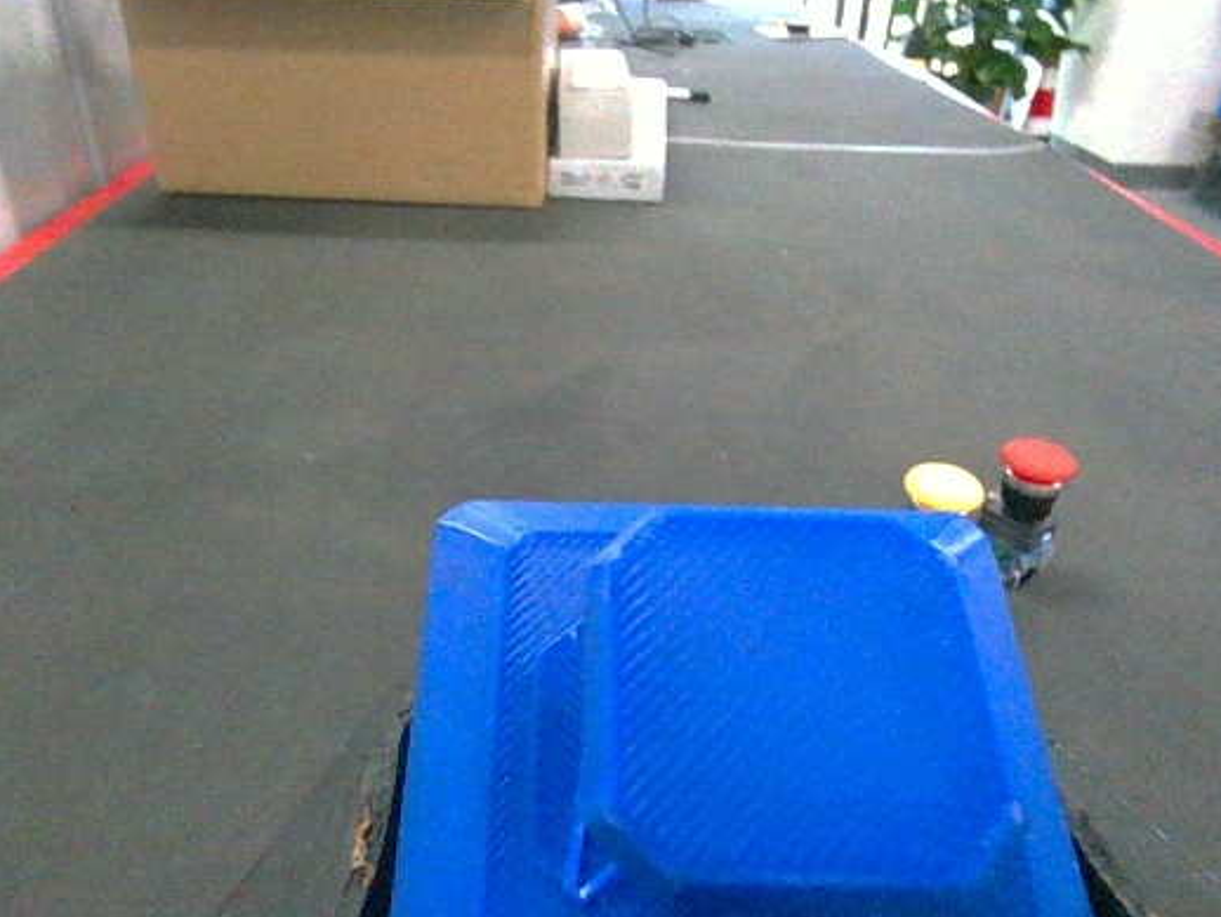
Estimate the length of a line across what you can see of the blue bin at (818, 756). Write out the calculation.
Real size ≈ 4.8 cm
Opposite edges: (411, 756), (1045, 756)
Size in the image = 1045 - 411 = 634 px
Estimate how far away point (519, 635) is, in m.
0.073
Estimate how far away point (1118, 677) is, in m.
0.487
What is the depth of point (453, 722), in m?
0.071
